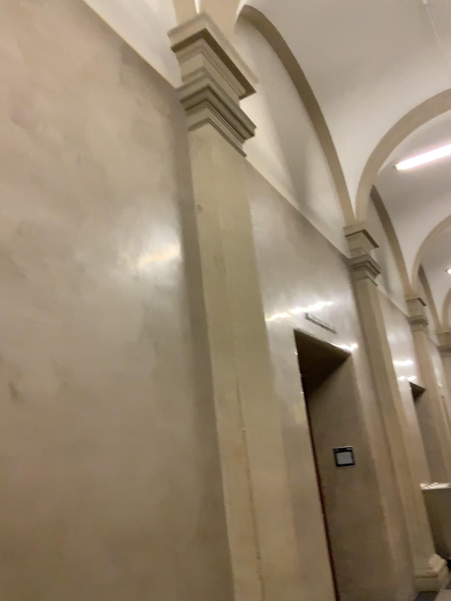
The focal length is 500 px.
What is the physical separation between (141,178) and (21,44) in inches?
35.9

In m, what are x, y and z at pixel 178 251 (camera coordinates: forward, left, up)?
(3.16, 0.29, 0.27)

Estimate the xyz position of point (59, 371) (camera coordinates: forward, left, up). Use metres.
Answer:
(2.04, 0.68, -0.31)

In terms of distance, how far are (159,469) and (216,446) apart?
0.52 metres

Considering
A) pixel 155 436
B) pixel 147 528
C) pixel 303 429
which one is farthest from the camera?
pixel 303 429

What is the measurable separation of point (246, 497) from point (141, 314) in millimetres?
1175

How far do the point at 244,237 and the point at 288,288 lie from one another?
140 cm

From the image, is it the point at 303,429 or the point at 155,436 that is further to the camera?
the point at 303,429

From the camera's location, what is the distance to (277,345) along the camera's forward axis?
4.28 m

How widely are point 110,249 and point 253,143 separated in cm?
268

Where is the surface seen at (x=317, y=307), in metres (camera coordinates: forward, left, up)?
(4.73, -0.88, -0.13)

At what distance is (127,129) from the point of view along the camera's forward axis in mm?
2955

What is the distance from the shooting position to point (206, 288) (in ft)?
10.4

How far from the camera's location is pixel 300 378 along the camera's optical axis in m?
4.39

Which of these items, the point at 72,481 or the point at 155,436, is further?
the point at 155,436

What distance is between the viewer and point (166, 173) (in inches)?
128

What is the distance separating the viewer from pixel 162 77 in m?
3.53

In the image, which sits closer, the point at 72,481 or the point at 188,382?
the point at 72,481

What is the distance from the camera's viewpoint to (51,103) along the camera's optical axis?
2430 millimetres

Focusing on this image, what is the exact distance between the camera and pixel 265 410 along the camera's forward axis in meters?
3.02

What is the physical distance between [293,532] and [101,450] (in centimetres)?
196

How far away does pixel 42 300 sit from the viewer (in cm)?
205

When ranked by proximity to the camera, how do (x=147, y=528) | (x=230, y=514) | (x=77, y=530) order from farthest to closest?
(x=230, y=514) > (x=147, y=528) > (x=77, y=530)
